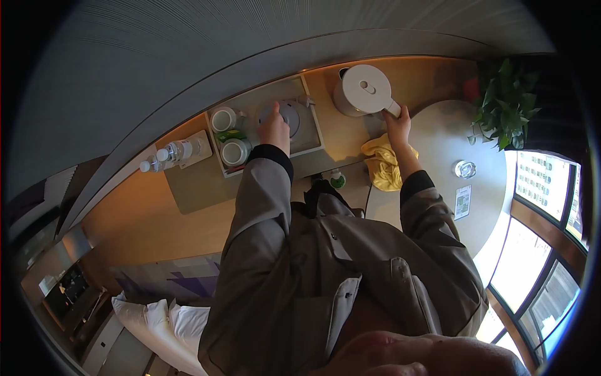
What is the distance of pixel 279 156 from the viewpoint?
1.234 feet

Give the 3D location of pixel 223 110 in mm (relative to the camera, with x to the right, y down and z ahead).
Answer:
(-227, -259, 497)

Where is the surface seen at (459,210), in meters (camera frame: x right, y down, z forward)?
(0.680, 0.056, 0.604)

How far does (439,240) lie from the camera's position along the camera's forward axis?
257 millimetres

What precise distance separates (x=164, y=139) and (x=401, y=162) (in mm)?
808

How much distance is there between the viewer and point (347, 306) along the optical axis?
0.150m

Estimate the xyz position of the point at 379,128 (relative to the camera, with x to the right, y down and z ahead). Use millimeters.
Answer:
(265, -229, 571)

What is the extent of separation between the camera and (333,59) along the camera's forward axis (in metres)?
0.393

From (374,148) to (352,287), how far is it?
20.05 inches

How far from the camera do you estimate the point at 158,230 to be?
1.568m

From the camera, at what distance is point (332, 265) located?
0.712 feet

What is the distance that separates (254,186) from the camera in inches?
11.94

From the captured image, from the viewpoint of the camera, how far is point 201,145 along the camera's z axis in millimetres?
576

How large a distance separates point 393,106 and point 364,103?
0.079 m

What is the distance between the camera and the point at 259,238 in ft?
0.814

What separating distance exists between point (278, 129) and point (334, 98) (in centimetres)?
24.5

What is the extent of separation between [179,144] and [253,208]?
1.173 feet
